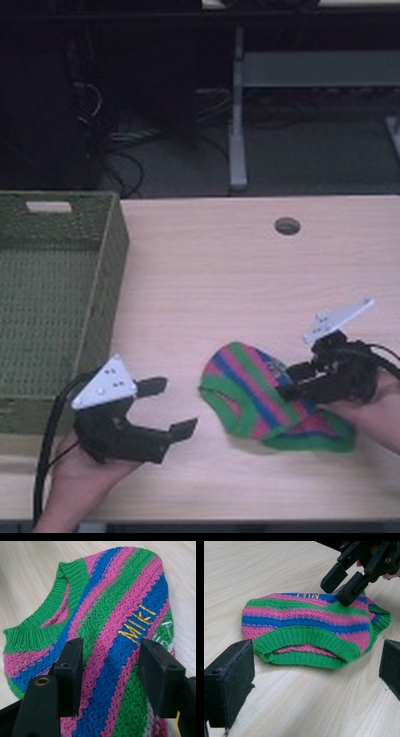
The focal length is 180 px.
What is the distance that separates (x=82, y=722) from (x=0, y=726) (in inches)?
1.77

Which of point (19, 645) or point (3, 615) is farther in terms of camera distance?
point (3, 615)

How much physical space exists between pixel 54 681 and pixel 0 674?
0.123 m

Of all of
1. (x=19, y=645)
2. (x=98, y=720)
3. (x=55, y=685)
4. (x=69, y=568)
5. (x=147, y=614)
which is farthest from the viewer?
(x=69, y=568)

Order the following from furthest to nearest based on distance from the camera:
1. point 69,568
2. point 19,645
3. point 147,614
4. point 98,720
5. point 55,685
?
point 69,568 → point 19,645 → point 147,614 → point 98,720 → point 55,685

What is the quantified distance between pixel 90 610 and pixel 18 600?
101 millimetres

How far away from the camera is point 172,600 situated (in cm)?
15.7

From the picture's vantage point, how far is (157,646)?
0.088m

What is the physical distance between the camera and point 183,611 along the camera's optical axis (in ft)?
0.497

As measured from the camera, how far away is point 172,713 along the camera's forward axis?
0.239ft

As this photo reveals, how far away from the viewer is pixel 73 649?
3.41 inches

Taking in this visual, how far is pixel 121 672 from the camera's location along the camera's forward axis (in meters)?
0.100

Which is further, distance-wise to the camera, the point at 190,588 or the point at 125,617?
the point at 190,588

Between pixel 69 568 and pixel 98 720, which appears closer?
pixel 98 720

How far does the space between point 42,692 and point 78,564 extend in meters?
0.151

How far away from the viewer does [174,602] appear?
0.156 metres

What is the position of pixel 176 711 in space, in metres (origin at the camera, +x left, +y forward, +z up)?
(-0.032, 0.072, -0.029)

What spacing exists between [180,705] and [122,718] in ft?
0.108

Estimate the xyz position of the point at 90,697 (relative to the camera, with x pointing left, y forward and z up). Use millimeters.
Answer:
(4, 97, -32)

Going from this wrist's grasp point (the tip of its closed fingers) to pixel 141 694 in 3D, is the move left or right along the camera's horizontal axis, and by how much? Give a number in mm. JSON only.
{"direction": "right", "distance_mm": 17}

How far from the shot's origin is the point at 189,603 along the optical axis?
153 millimetres

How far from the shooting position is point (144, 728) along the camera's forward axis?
9.0 centimetres

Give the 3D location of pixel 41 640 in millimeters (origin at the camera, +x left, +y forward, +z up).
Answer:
(49, 153, -1)

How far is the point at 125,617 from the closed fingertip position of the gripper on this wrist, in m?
0.026

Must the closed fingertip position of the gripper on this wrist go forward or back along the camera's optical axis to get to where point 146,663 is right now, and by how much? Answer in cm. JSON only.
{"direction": "back", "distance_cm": 2.5}

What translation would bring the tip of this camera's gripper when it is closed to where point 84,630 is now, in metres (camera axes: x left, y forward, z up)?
(0.016, 0.013, 0.013)

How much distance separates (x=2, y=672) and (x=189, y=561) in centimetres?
20.4
